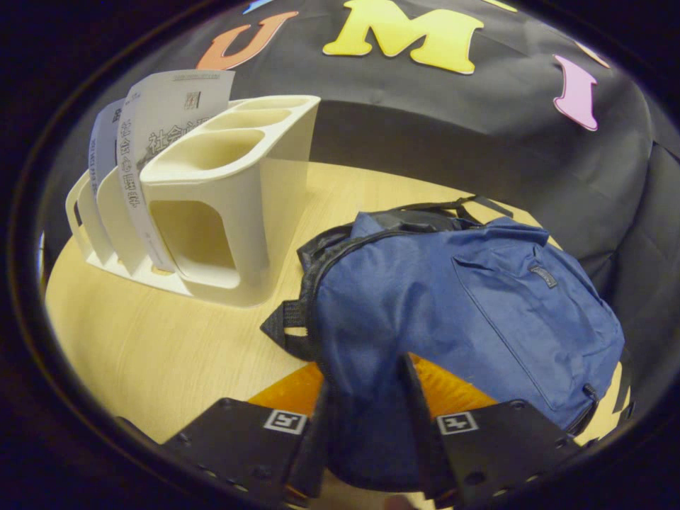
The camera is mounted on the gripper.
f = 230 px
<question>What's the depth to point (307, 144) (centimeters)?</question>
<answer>Around 28.3cm.</answer>
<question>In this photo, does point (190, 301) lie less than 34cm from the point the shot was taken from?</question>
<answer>yes</answer>
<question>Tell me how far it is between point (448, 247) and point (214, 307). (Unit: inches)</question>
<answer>roughly 10.4in</answer>
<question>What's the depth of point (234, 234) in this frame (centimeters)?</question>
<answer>The depth is 15.0cm.</answer>
